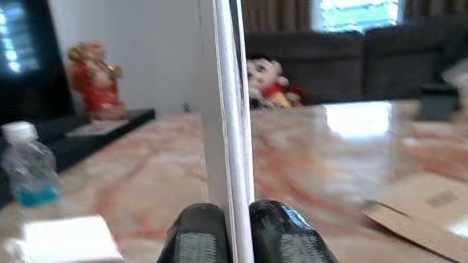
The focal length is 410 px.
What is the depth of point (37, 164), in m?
0.46
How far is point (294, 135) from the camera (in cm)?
78.6
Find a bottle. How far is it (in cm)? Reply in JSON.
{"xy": [28, 163], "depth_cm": 45.1}
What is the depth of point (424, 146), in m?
0.63
